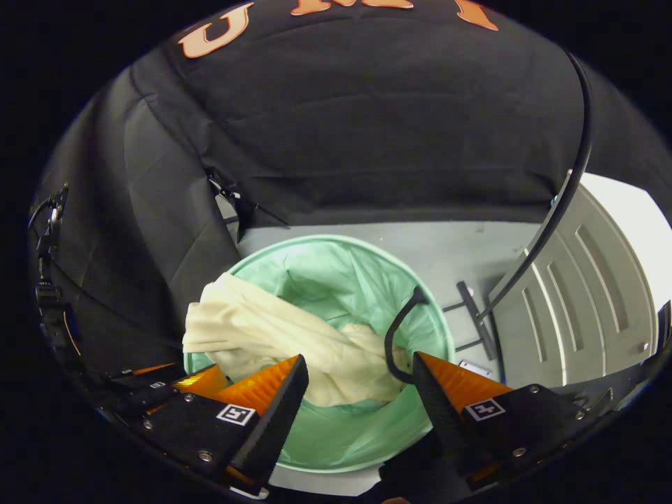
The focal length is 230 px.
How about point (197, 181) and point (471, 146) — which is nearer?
point (471, 146)

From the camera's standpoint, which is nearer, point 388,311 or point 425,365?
point 425,365

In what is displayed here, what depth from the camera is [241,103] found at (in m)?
0.556

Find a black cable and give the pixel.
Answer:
(575,179)

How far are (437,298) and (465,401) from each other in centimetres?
70.2

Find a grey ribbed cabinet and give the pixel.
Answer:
(597,294)

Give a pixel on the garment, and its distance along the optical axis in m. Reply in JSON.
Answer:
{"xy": [268, 336], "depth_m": 0.266}

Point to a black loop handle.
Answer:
(397, 336)

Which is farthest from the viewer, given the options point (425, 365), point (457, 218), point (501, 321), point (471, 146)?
point (457, 218)

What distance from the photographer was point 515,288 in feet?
1.419

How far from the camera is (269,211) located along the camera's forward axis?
942 millimetres

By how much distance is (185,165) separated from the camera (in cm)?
63.0

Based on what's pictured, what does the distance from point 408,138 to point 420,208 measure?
33.7 centimetres

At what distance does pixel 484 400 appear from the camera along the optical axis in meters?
0.062

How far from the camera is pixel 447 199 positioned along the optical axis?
78.8cm

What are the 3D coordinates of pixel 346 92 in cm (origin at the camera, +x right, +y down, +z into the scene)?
(1.9, -55.8, 51.7)

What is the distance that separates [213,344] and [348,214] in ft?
2.501

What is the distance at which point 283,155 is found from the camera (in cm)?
73.1

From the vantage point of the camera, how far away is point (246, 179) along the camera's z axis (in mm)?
826

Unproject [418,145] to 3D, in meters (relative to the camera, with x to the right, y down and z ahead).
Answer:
(0.270, -0.411, 0.634)

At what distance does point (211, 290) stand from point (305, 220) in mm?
698
